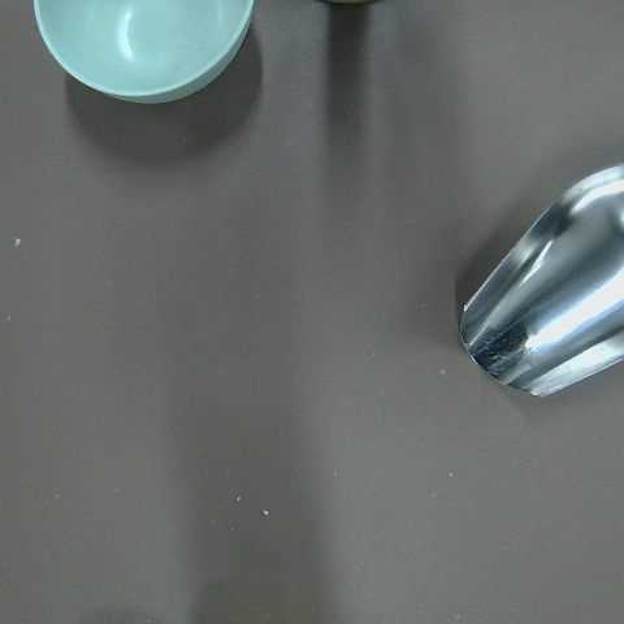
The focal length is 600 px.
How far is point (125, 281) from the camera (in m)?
0.40
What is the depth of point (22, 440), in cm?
40.8
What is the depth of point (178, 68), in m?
0.39
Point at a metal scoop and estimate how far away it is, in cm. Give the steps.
Position in the image: (571, 304)
Opposite edges: (545, 213), (616, 362)
Size in the image = √((616 − 545)² + (362 − 213)²) = 165 px
Real size ≈ 9.3 cm
Distance from the camera = focal length × real size ÷ size in the image = 600 × 9.3 ÷ 165 = 33.8 cm
